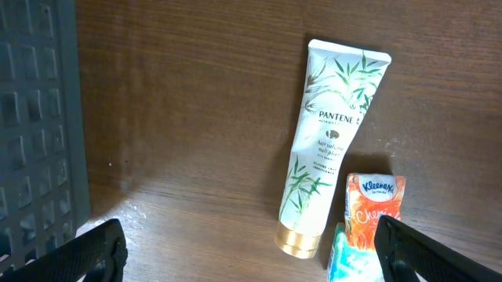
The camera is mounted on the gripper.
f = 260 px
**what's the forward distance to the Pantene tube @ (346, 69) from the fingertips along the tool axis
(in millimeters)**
169 millimeters

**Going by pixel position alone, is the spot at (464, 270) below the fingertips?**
yes

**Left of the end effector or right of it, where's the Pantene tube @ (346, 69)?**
right

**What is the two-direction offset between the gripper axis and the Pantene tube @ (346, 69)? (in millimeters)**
right: 88 millimeters; up: 29 millimeters

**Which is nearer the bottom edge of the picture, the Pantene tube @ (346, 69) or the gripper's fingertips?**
the gripper's fingertips

